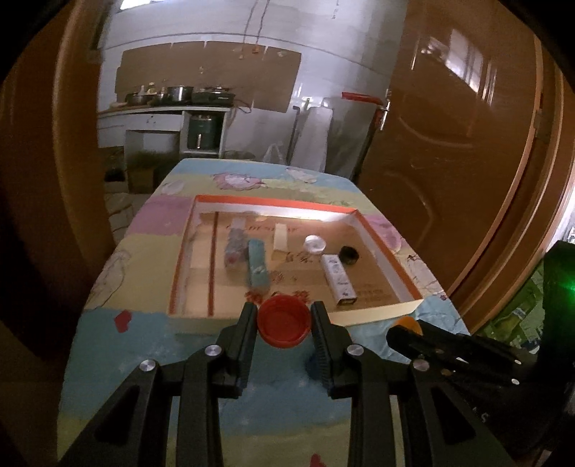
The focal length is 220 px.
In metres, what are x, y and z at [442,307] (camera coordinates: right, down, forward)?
(0.263, 0.094, 0.291)

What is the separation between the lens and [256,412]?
0.474 ft

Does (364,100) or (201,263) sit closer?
(201,263)

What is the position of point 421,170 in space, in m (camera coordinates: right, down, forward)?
(0.522, -0.309, 0.685)

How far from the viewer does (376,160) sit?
1.018 m

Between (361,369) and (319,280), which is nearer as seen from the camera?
(361,369)

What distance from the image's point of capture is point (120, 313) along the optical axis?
0.176 metres

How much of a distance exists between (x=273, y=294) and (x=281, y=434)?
0.504 feet

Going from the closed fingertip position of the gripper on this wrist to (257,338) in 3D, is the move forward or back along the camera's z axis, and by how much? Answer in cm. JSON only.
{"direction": "forward", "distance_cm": 7.1}

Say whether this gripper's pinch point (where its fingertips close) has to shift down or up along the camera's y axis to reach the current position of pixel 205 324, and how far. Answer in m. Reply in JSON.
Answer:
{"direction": "down", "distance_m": 0.031}

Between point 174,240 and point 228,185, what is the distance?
217 mm

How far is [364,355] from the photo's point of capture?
72mm

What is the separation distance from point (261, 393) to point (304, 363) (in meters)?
0.051

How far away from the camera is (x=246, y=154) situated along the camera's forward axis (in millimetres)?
1939

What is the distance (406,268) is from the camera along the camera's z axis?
1.161ft

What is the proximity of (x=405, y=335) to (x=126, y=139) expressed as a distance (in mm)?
2000

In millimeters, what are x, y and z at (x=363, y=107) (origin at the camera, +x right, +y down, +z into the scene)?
(559, -1028, 1267)

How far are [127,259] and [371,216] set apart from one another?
495 millimetres

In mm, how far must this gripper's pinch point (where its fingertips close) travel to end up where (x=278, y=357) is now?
89

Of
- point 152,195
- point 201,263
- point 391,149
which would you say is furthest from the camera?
point 391,149

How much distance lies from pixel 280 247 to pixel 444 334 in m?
0.215

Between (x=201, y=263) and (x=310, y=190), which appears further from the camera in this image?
(x=310, y=190)

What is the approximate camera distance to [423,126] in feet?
2.128

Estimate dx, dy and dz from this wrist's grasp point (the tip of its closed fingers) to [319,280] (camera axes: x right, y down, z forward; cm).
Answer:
(4.5, 0.4, 15.1)

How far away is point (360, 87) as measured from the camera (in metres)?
1.708

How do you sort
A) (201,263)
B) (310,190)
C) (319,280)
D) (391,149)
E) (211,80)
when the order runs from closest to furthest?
(201,263), (319,280), (310,190), (391,149), (211,80)

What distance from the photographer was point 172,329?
17.7 centimetres
